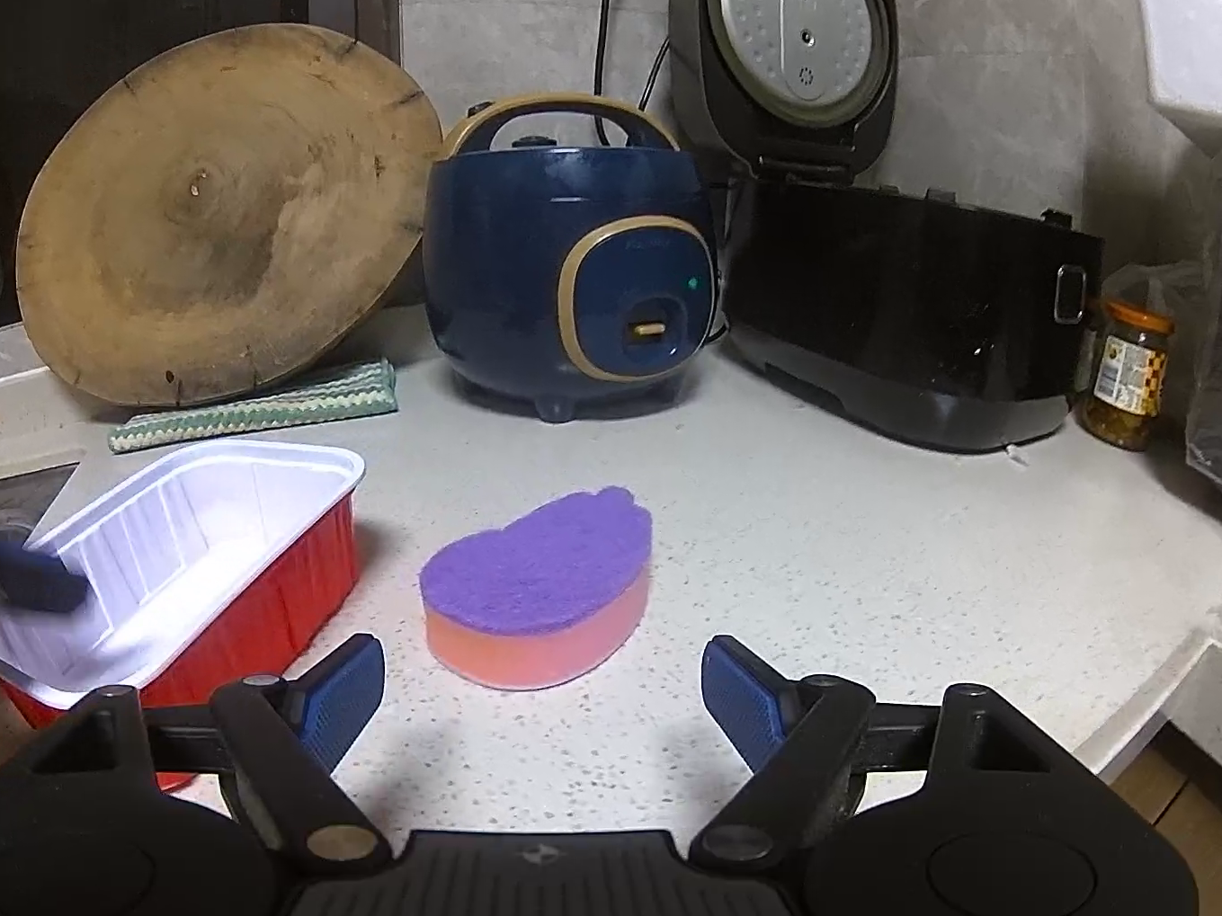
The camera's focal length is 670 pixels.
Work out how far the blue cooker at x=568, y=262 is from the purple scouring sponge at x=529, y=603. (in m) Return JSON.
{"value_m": 0.237}
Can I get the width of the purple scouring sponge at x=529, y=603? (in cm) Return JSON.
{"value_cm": 9.3}
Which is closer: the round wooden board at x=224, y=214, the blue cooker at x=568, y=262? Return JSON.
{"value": "blue cooker"}
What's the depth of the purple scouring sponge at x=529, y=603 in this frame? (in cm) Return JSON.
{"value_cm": 24.1}
